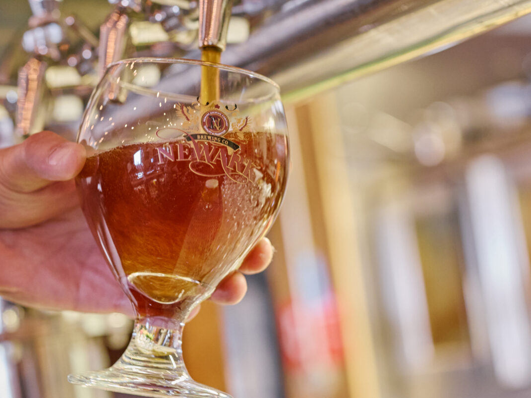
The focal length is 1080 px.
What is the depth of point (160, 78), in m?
0.494
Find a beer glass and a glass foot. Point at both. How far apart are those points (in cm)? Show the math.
Beer glass: pixel (177, 200), depth ≈ 47.6 cm
Glass foot: pixel (154, 370), depth ≈ 48.8 cm
Gap in the image plane ≈ 7.8 cm
Depth gap = 48.8 - 47.6 = 1.2 cm
Straight-line distance = √(gap in the image plane² + depth gap²) = √(7.8² + 1.2²) = 7.9 cm
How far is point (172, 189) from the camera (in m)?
0.475
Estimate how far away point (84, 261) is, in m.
0.645
